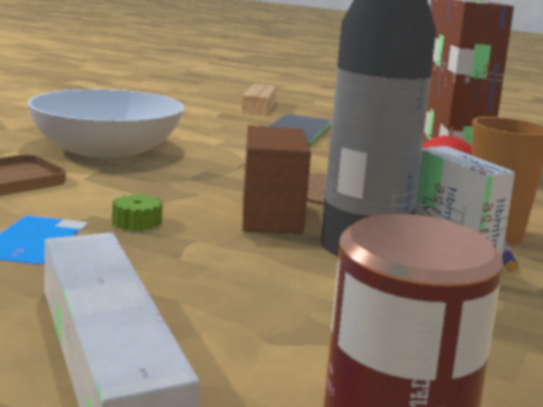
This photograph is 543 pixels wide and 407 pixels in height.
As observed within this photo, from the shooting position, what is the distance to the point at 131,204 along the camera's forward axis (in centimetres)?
60.8

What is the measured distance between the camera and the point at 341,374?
1.068ft

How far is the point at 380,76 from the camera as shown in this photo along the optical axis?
51.9 cm

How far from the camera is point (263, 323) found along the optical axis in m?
0.468

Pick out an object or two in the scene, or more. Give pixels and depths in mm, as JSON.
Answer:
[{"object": "card", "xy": [27, 239], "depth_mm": 569}, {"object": "box", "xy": [466, 63], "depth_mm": 771}, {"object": "can", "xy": [408, 353], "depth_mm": 301}, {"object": "gear", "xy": [137, 212], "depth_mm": 599}]

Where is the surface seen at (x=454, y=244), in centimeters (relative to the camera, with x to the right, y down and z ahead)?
(8.3, 1.8, 32.0)

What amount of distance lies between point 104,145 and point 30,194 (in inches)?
4.25

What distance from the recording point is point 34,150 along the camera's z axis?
0.804m

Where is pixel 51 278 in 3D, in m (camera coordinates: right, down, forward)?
(-0.135, 0.045, 0.455)

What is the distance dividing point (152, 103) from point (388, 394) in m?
0.634

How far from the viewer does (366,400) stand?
0.316m

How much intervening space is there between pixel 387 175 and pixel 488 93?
0.304 metres

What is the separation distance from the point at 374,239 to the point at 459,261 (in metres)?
0.039

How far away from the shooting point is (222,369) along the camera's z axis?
417 millimetres

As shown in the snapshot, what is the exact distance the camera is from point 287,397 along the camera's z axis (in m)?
0.395
